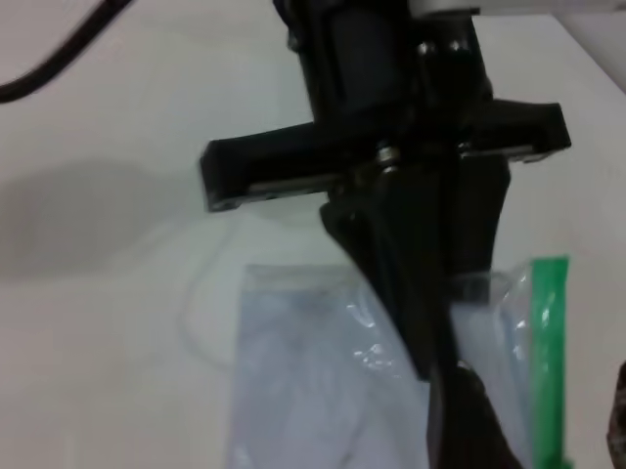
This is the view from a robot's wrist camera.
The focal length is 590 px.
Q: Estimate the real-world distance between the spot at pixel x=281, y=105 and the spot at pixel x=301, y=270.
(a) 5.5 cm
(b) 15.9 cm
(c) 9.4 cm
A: b
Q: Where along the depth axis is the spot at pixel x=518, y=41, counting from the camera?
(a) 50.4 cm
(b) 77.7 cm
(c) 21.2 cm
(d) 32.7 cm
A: a
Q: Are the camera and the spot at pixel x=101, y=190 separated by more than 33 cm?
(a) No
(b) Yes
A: b
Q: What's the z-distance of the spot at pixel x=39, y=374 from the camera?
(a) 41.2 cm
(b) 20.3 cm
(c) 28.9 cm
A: a
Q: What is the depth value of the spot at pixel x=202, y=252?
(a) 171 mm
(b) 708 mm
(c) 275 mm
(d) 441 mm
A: d
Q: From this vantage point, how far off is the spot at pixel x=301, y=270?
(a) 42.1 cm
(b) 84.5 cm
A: a
